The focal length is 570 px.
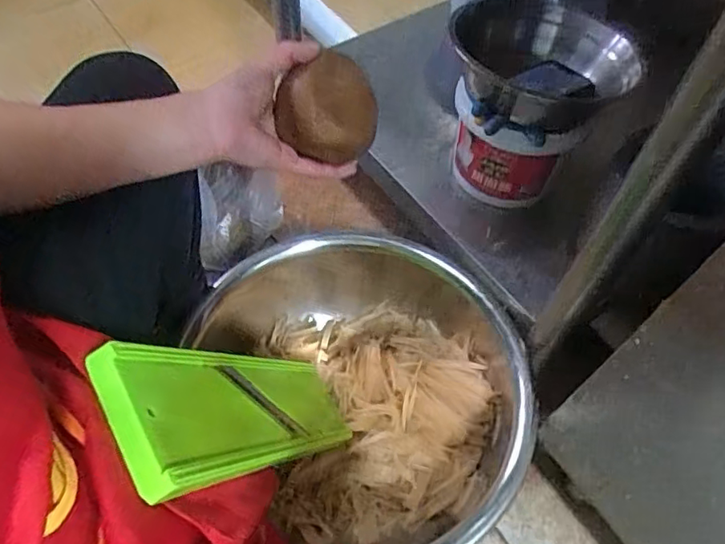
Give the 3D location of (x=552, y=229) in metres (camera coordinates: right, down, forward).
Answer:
(0.283, -0.064, 0.852)

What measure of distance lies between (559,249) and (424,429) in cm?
33.8

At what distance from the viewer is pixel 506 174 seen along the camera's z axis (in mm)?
808

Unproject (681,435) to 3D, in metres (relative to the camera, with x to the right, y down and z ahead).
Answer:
(0.283, 0.145, 0.508)

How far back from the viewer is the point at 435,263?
85.0 cm

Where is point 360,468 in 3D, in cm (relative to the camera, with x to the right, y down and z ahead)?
(-0.3, 27.6, 80.1)

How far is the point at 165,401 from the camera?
0.45 metres

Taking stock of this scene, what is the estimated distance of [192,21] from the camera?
5.775ft

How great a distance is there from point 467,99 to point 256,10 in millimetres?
1190

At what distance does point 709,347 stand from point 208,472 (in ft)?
1.29

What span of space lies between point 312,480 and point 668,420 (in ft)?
1.56

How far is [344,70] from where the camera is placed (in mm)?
529

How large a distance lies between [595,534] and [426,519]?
22.9cm

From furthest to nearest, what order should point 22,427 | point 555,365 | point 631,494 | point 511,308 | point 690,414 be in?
point 555,365 > point 511,308 > point 631,494 > point 690,414 > point 22,427

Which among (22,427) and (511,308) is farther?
(511,308)

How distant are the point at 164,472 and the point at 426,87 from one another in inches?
34.58

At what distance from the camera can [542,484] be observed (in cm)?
82.7

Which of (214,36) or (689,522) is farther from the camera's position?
(214,36)

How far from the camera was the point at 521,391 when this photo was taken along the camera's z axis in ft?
2.38

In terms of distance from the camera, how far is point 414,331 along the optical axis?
91.2 cm

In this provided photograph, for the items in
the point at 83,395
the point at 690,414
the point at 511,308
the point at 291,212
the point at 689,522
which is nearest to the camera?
the point at 83,395

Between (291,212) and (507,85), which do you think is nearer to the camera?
(507,85)

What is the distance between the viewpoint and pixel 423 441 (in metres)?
0.81
